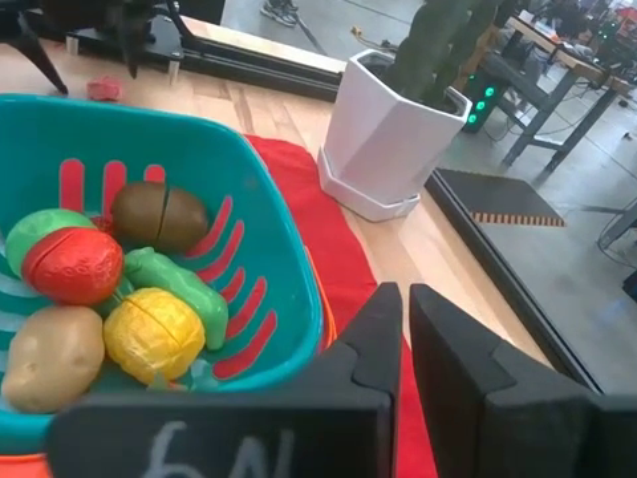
The surface at [74, 422] or the surface at [341, 384], which one's closer? Use a full sentence.
Weighing the surface at [341, 384] against the surface at [74, 422] for camera distance, the nearer is the surface at [74, 422].

Find the real distance, not the image one, between the surface at [568, 292] and the surface at [459, 237]. (in metres) Roughly is fine. Use a full sentence.
A string stretched from the surface at [568, 292] to the surface at [459, 237] would measure 2.40 m.

dist the surface at [390, 94] to the surface at [341, 384], in metres? Roughly is fine. Use a full sentence.
The Euclidean distance from the surface at [390, 94] to the surface at [341, 384] measures 0.36 m.

What's the depth of the surface at [60, 329] in this frame, in metres? Roughly is fine. Use a full sentence.
The distance between the lens and the surface at [60, 329] is 0.23 m.

Is the surface at [568, 292] more remote from the camera than the surface at [508, 100]? Reply YES or NO.
NO

